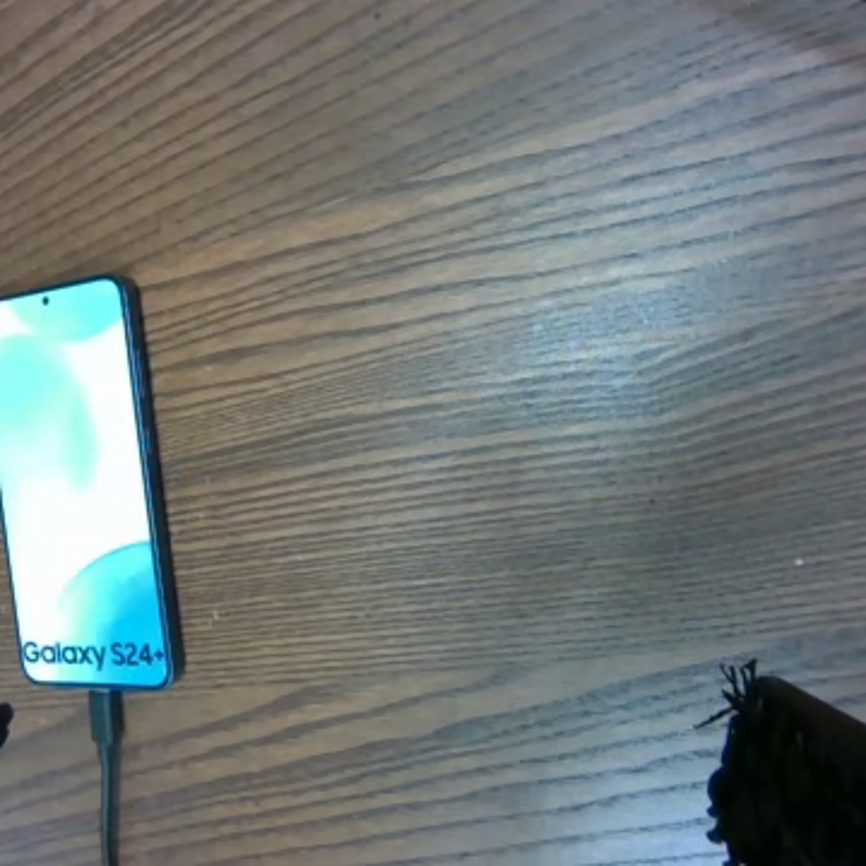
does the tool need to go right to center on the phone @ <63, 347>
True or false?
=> False
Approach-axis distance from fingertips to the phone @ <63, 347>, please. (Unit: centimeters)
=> About 21.2 cm
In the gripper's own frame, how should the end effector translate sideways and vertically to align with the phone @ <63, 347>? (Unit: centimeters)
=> Left by 11.4 cm; down by 2.4 cm
